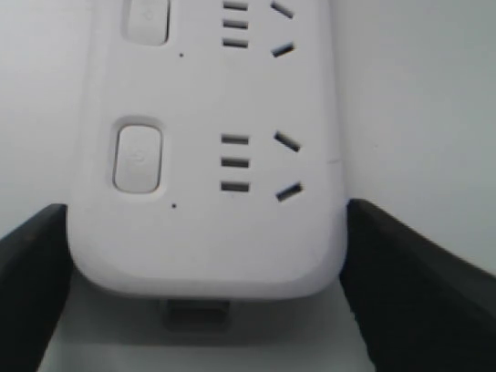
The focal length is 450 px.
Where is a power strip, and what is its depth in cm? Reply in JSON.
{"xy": [209, 193], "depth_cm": 11.3}
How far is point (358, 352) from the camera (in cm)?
13.4
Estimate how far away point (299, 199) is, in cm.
11.6
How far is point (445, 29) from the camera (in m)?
0.177
